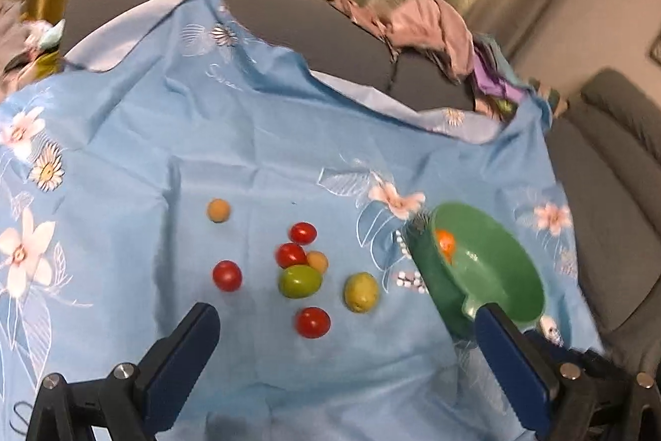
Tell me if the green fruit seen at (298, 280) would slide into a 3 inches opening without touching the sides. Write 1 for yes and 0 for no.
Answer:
1
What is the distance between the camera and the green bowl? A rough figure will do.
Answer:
18 inches
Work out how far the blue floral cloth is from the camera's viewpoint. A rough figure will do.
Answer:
8 inches
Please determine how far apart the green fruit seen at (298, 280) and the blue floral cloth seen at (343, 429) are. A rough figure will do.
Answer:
6 inches
